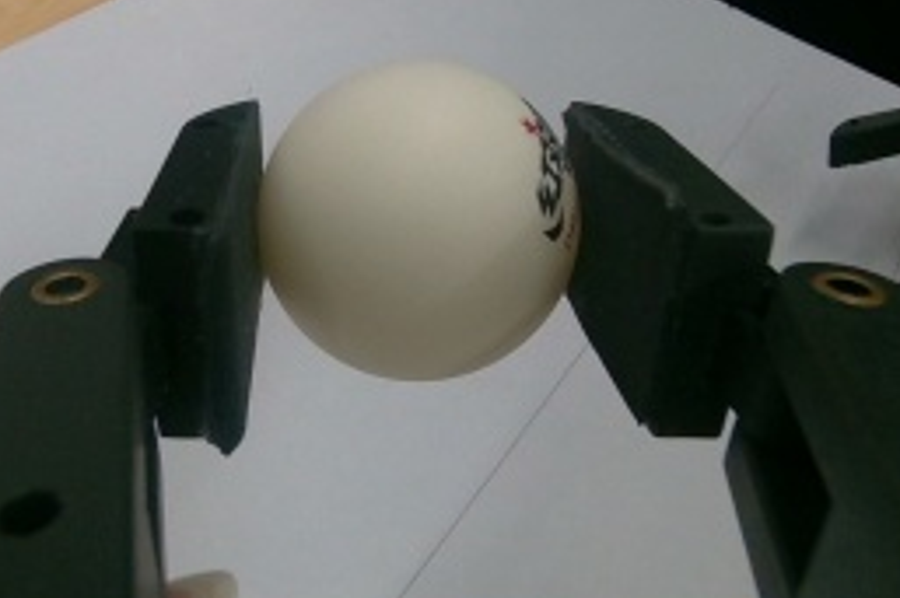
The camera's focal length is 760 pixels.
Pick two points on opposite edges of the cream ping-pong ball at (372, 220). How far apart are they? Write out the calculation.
Real span: about 4.2 cm
Endpoints: (260, 220), (576, 220)
Span in pixels = 576 - 260 = 316 px
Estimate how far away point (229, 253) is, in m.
0.083
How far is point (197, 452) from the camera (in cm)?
25.5
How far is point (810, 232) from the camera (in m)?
0.370
